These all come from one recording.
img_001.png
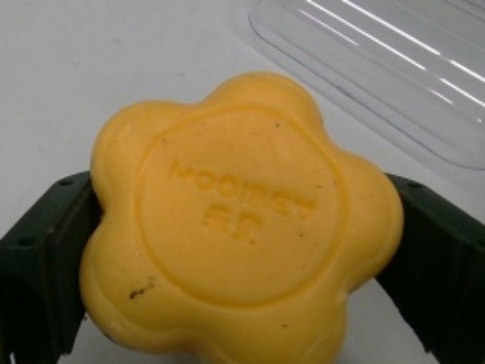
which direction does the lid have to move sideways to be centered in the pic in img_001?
Left
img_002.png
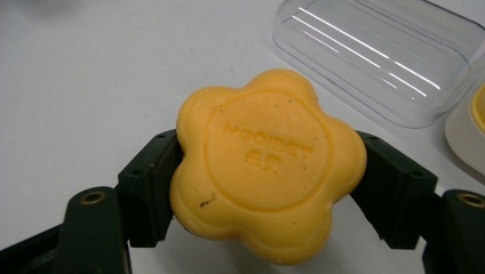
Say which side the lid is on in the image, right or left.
Right
